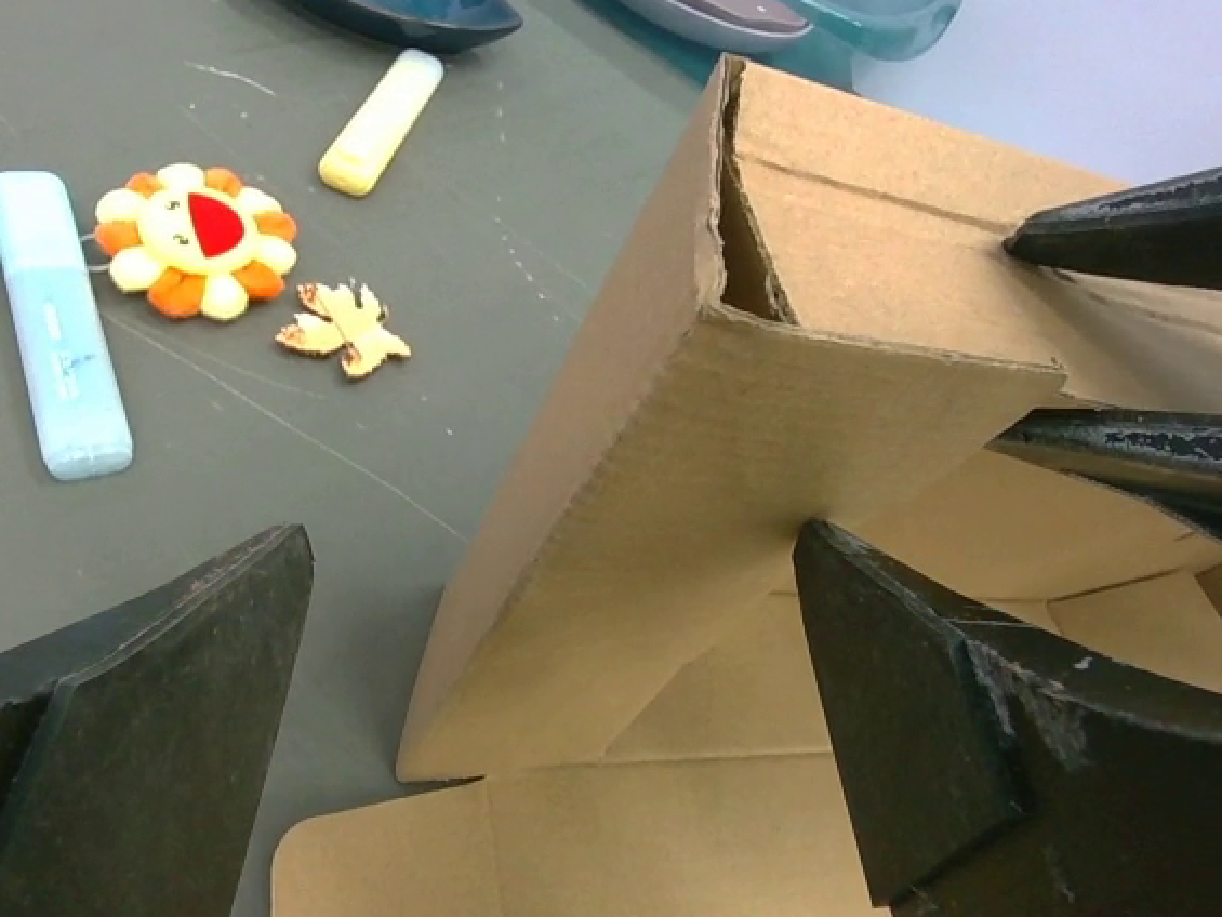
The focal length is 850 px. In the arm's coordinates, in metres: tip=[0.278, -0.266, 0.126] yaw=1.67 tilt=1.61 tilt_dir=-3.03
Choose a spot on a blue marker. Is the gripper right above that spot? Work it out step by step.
Blue marker: at (78, 407)
Spot straight below the gripper: (548, 544)
Offset right in the picture ≈ -0.113 m
Offset up in the picture ≈ 0.084 m
Picture right, in the arm's axes = (cos(yaw), sin(yaw)) = (cos(1.67), sin(1.67)) = (-0.099, 0.995)
Picture up, in the arm's axes = (-sin(yaw), cos(yaw)) = (-0.995, -0.099)
Move = offset right * picture right + offset up * picture up = -0.113 * (-0.099, 0.995) + 0.084 * (-0.995, -0.099) = (-0.072, -0.121) m
Goal = tip + move = (0.278, -0.266) + (-0.072, -0.121) = (0.206, -0.387) m
Length of the move = sqrt((-0.072)^2 + (-0.121)^2) = 0.141 m
Lined up (within 0.02 m)? 0.141 >= 0.02, so no
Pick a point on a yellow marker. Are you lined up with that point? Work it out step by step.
Yellow marker: at (355, 158)
Spot straight below the gripper: (548, 544)
Offset right in the picture ≈ -0.058 m
Offset up in the picture ≈ 0.239 m
Picture right, in the arm's axes = (cos(yaw), sin(yaw)) = (cos(1.67), sin(1.67)) = (-0.099, 0.995)
Picture up, in the arm's axes = (-sin(yaw), cos(yaw)) = (-0.995, -0.099)
Move = offset right * picture right + offset up * picture up = -0.058 * (-0.099, 0.995) + 0.239 * (-0.995, -0.099) = (-0.232, -0.081) m
Goal = tip + move = (0.278, -0.266) + (-0.232, -0.081) = (0.046, -0.347) m
Length of the move = sqrt((-0.232)^2 + (-0.081)^2) = 0.246 m
Lined up (within 0.02 m)? 0.246 >= 0.02, so no
